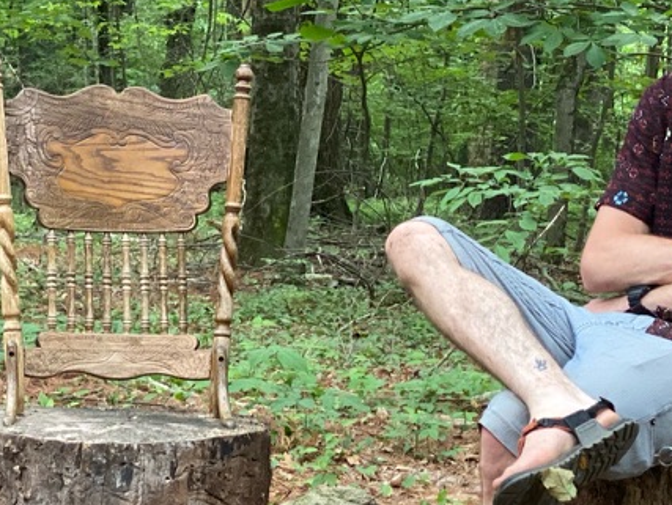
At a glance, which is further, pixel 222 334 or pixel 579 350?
pixel 222 334

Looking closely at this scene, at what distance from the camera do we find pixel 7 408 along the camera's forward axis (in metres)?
3.55

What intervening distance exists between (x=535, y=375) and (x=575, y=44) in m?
2.85

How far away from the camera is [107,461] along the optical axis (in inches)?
130

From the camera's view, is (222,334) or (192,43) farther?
(192,43)

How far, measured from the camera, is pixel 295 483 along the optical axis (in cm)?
542

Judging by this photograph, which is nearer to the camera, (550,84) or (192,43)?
(550,84)

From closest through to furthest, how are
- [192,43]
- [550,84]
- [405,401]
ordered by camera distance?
1. [405,401]
2. [550,84]
3. [192,43]

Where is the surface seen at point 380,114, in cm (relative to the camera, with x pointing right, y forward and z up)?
(51, 1643, 159)

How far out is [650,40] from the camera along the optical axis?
571 centimetres

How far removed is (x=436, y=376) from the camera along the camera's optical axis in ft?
21.2

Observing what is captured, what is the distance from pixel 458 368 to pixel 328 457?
1327mm

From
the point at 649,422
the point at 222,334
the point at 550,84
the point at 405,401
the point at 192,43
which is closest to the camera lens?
the point at 649,422

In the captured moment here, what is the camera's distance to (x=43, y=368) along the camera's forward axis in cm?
372

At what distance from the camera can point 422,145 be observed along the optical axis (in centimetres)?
1591

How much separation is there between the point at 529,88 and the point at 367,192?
333cm

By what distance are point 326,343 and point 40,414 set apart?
3950mm

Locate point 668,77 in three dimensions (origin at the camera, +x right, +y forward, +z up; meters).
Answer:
(0.79, 3.39, 0.41)

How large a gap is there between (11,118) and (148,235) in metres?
0.50

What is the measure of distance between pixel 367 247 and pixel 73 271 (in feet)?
24.3

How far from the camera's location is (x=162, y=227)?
12.8 feet

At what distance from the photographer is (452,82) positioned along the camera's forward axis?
41.1ft

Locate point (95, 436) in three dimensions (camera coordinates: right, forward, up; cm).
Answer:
(-59, 340, -45)
